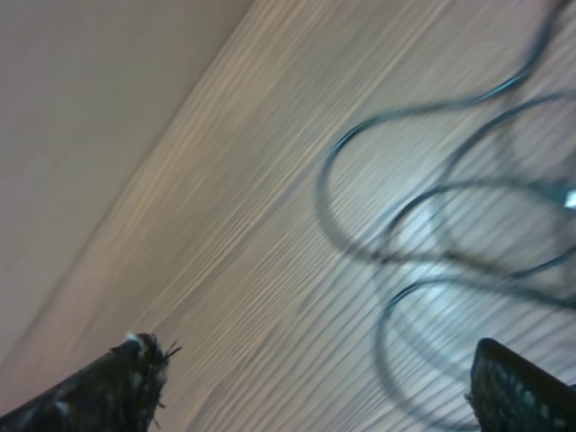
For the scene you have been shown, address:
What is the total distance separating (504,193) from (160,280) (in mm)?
373

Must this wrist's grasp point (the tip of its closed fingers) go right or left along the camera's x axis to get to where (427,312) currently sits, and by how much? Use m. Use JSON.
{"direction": "right", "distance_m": 0.109}

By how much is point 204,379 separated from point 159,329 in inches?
3.24

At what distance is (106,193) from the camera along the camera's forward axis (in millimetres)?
490

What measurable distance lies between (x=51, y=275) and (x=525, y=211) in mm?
560

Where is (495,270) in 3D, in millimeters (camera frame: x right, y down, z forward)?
(162, 43, 291)

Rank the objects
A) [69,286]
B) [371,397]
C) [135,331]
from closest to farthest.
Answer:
[371,397]
[135,331]
[69,286]

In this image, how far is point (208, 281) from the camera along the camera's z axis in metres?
0.430

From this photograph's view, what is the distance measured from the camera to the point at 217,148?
42.8 cm

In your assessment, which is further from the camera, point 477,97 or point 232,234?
point 232,234

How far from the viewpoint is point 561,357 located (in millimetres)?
267

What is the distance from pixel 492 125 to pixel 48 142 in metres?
0.403

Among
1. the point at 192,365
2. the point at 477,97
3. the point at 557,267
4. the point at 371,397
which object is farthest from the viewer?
the point at 192,365

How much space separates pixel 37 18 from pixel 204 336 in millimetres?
322

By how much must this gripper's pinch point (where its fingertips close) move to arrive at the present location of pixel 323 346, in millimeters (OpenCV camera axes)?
(26, 87, 267)

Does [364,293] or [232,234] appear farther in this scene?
[232,234]

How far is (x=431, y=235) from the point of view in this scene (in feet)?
1.035

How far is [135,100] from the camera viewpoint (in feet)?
1.364

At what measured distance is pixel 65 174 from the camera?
43.3 centimetres

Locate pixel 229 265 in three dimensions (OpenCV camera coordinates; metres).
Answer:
(-0.060, 0.052, 0.416)

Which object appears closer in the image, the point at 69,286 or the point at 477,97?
the point at 477,97

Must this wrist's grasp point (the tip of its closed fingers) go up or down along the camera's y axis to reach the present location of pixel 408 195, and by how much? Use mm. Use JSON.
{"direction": "up", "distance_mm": 52}

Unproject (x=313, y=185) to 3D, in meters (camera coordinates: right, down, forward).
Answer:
(0.025, -0.029, 0.370)

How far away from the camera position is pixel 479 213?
29.7cm

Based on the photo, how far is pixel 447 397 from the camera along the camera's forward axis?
306mm

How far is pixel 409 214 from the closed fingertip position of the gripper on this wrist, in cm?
25.2

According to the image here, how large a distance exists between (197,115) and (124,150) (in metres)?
0.094
